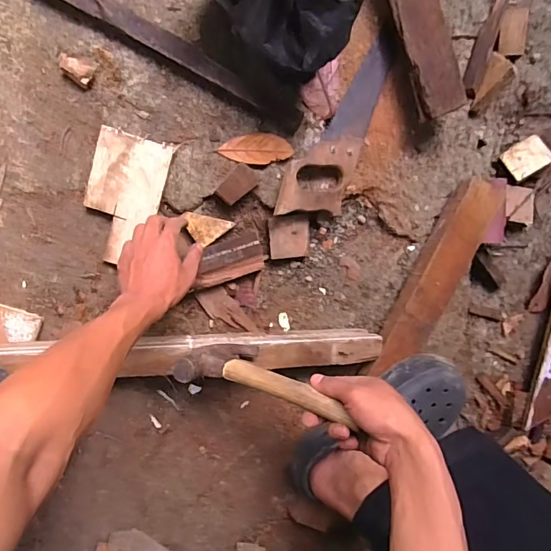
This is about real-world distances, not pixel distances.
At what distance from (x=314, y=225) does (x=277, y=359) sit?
0.695 ft

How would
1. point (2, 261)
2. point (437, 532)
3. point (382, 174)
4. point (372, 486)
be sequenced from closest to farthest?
1. point (437, 532)
2. point (372, 486)
3. point (2, 261)
4. point (382, 174)

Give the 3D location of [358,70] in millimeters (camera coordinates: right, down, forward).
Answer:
(112, -285, 669)

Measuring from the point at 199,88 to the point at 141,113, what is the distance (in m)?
0.087

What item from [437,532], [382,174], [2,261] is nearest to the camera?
[437,532]

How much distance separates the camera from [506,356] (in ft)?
2.420

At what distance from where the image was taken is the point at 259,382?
49.0cm

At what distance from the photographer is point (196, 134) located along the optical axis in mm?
632

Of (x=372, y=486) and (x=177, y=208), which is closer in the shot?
(x=372, y=486)

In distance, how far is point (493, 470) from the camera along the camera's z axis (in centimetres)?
47.7

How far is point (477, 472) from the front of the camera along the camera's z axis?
18.68 inches

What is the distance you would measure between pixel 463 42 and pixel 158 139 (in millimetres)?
461

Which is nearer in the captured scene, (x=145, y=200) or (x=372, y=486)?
(x=372, y=486)

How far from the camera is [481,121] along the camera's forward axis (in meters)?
0.708

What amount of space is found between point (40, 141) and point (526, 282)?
2.481ft

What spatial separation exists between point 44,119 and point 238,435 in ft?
1.756

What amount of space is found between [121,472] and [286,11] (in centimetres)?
65.9

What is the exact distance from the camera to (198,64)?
0.609 meters

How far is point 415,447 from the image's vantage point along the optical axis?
39.0 cm

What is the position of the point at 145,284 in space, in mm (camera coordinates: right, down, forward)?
(-151, 13, 491)

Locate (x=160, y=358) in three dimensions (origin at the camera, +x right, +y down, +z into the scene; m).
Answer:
(-0.161, 0.117, 0.581)

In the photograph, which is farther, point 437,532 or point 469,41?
point 469,41

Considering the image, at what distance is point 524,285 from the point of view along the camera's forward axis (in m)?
0.735
